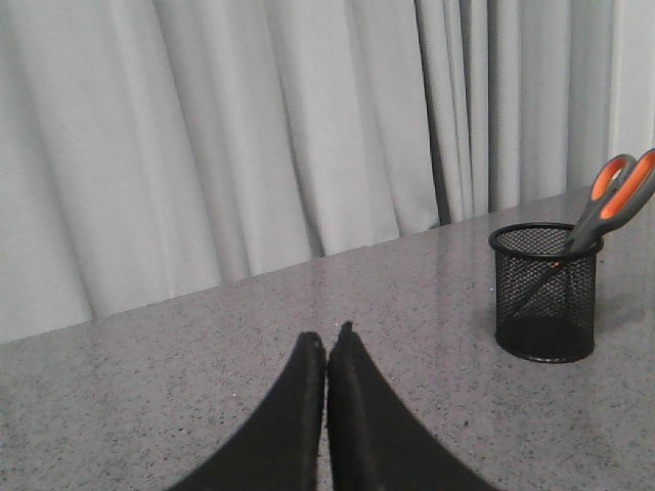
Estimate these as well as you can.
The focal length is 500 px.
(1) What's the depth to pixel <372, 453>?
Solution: 6.9 centimeters
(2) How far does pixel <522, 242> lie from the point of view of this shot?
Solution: 46.0 centimeters
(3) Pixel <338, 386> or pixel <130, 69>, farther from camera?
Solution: pixel <130, 69>
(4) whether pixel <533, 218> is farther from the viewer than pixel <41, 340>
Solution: yes
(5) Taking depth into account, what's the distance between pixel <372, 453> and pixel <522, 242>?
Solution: 42.7 centimeters
